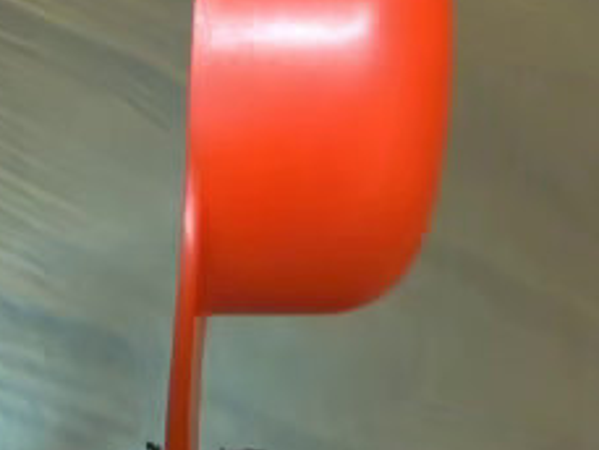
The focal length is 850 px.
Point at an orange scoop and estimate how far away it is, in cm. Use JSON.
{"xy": [320, 61], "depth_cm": 9.1}
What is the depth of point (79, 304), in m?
0.299
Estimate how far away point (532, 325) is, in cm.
33.1
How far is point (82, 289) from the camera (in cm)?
30.1
